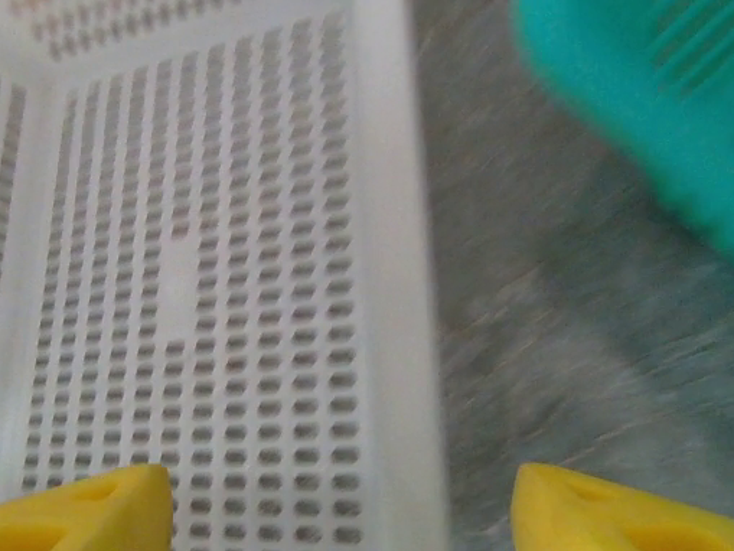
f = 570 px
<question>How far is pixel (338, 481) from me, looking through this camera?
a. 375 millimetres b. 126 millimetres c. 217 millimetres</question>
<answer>c.</answer>
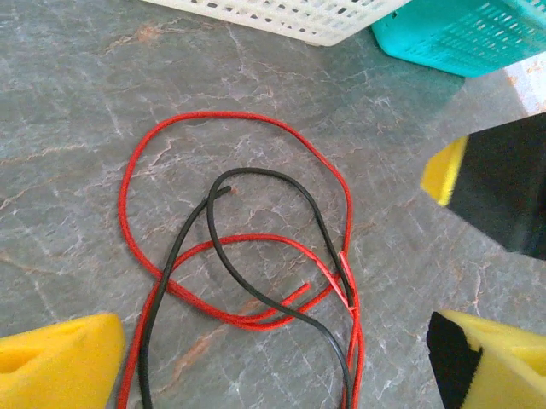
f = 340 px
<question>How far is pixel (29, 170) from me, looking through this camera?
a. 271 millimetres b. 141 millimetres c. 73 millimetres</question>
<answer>b.</answer>
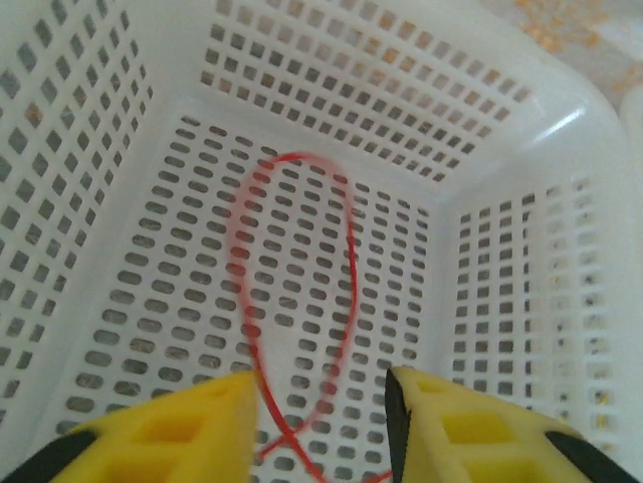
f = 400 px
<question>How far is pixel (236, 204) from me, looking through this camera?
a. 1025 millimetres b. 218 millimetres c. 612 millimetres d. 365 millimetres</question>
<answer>b.</answer>
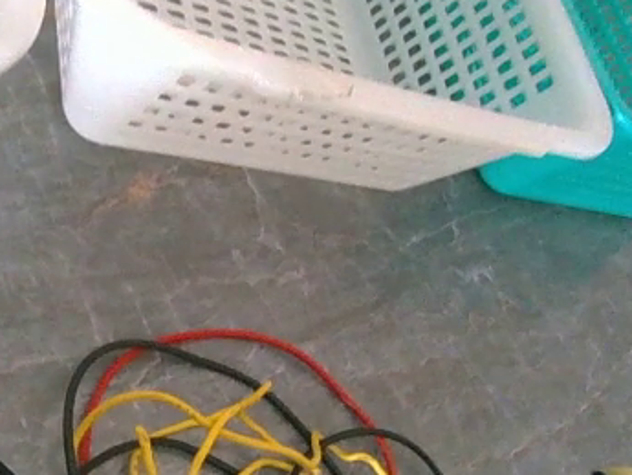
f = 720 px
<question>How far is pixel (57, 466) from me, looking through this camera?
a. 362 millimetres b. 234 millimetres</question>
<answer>b.</answer>
